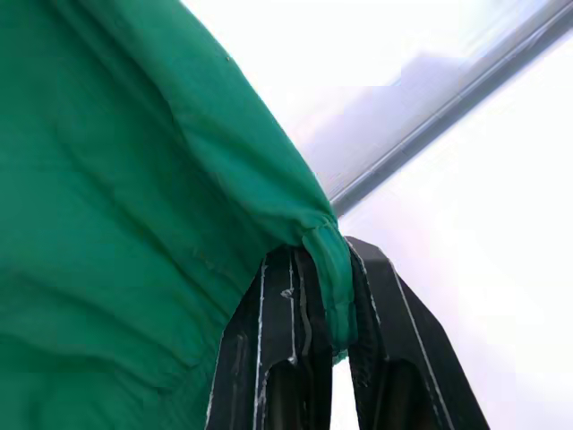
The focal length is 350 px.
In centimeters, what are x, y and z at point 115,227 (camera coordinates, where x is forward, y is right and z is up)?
(10.4, -5.2, -0.4)

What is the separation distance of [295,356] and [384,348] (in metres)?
0.016

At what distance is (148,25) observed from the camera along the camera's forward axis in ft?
0.254

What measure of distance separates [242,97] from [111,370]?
0.093m

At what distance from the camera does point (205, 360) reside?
0.338 feet

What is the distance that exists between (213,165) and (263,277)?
0.029 meters

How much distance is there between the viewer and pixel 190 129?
0.081m

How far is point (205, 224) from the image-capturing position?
0.338ft

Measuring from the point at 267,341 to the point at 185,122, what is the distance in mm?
51

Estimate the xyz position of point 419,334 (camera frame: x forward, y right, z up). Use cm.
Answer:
(6.5, 2.5, -2.3)

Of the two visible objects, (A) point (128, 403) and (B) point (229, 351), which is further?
(A) point (128, 403)

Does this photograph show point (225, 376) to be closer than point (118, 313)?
Yes

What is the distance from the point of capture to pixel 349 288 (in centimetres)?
7.4

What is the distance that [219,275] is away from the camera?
0.103m

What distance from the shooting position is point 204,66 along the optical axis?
0.264ft

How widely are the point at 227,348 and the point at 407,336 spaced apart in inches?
1.31

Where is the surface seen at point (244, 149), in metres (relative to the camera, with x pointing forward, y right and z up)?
(0.082, -0.010, 0.015)

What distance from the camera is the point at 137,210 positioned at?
0.333ft

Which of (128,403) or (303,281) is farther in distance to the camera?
(128,403)

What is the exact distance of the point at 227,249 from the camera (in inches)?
4.00

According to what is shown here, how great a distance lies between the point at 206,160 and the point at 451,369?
6.6 cm
